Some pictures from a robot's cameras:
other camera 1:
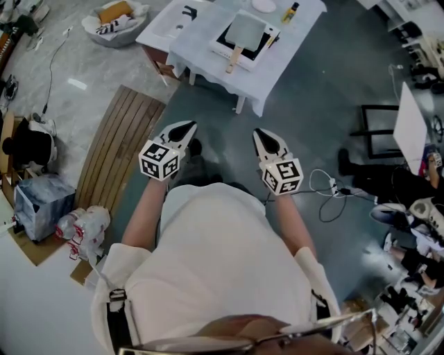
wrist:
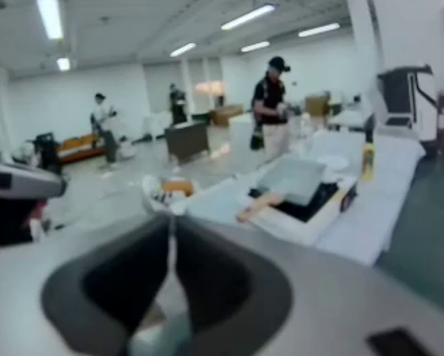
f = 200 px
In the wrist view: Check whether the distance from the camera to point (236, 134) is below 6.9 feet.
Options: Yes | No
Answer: No
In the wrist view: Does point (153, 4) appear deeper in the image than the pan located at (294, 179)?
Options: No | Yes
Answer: Yes
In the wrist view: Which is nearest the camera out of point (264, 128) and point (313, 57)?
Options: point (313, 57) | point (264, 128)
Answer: point (264, 128)
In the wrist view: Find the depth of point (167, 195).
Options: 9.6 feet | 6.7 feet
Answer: 6.7 feet
